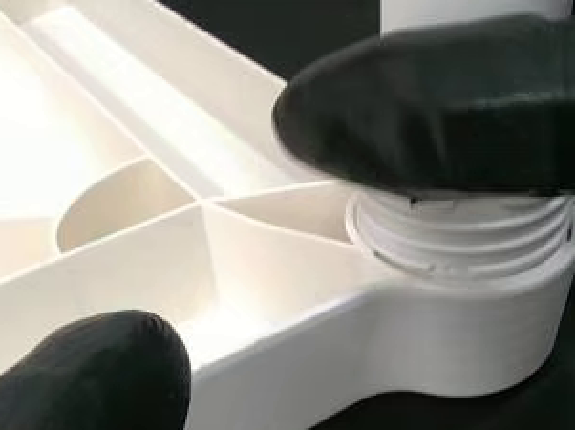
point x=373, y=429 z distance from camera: 16.3 cm
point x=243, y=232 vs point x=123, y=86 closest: point x=243, y=232
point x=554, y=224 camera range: 14.8 cm
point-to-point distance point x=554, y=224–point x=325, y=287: 4.9 cm
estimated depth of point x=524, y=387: 16.9 cm
